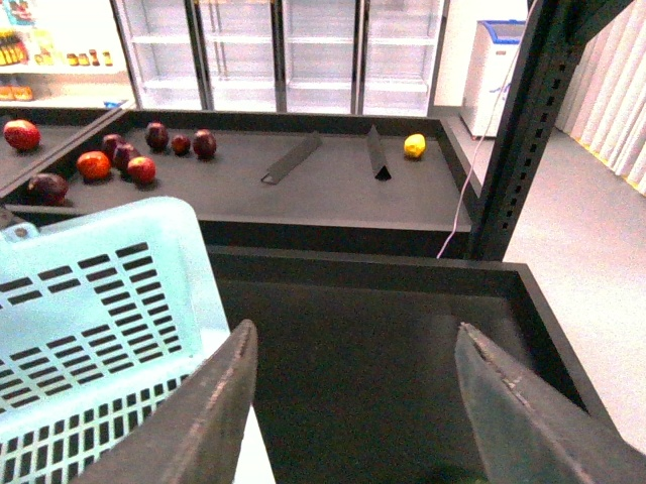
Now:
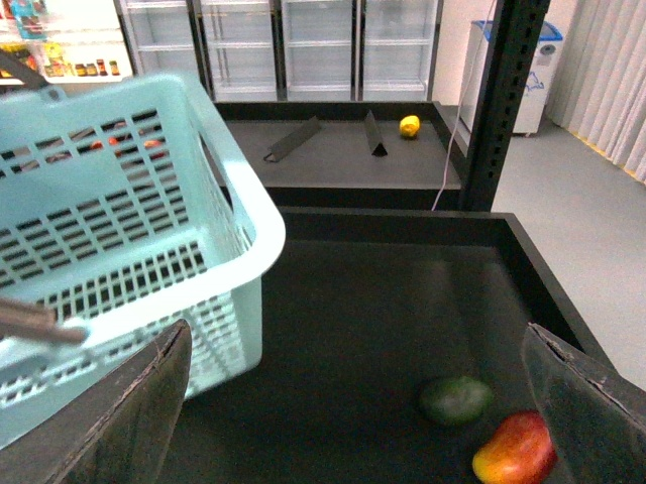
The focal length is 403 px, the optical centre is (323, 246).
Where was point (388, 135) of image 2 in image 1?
[391, 154]
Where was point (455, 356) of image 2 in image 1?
[465, 439]
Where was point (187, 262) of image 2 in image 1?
hidden
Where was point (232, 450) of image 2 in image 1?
out of view
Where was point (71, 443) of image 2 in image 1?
on the gripper
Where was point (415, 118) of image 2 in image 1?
[420, 137]
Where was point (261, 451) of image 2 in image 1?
out of view
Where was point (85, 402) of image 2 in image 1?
on the gripper
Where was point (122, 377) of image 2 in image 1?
on the gripper
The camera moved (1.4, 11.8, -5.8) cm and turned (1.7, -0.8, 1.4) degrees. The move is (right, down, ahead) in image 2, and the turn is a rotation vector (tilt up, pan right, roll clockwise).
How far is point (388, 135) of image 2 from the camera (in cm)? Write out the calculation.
In image 1: (391, 154)
Lens distortion: small
With the camera's turn undone = (391, 154) rotated by (-1.7, 0.8, -1.4) degrees = (394, 165)
Disparity in y = 165 - 135 = 30 px
Pixels from centre = 165 - 246 = -81 px
Depth = (focal length · move down - pixels from centre · move ahead) / disparity = (403 · 11.8 - (-81) · (-5.8)) / 30 = (4755.4 - 469.8) / 30 = 4285.6 / 30 = 142.9 cm
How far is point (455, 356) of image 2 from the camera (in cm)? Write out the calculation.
In image 1: (465, 439)
Lens distortion: small
With the camera's turn undone = (465, 439) rotated by (-1.7, 0.8, -1.4) degrees = (478, 451)
Disparity in y = 451 - 356 = 95 px
Pixels from centre = 451 - 246 = 205 px
Depth = (focal length · move down - pixels from centre · move ahead) / disparity = (403 · 11.8 - 205 · (-5.8)) / 95 = (4755.4 - (-1189)) / 95 = 5944.4 / 95 = 62.6 cm
